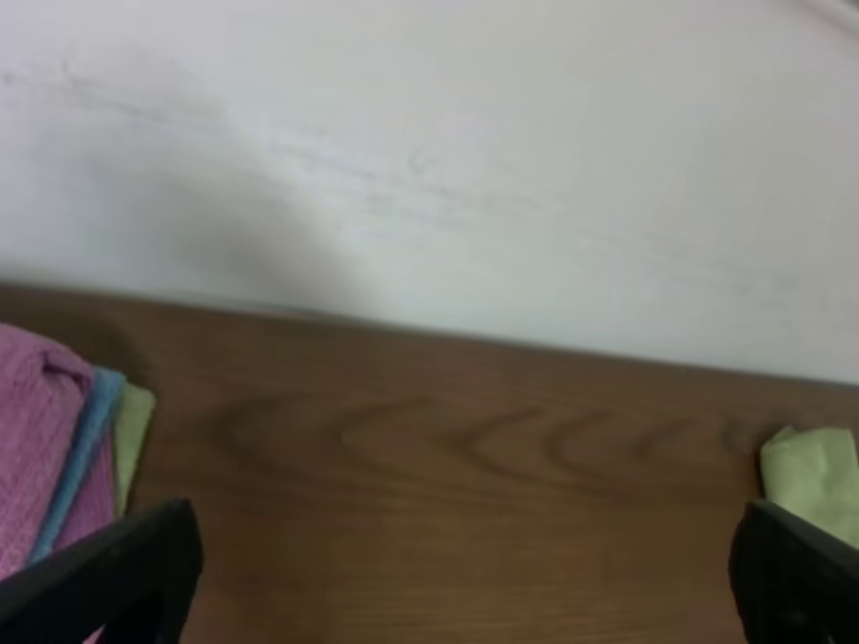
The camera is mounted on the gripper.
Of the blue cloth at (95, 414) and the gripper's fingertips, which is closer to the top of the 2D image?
The blue cloth at (95, 414) is closer to the top edge than the gripper's fingertips.
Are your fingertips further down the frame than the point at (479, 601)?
No.
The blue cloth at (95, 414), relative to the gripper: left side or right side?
From what I can see, left.
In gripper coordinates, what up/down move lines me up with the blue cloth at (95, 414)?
Move the gripper 11 cm down.
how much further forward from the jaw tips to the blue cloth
Roughly 19 cm ahead of the tips.
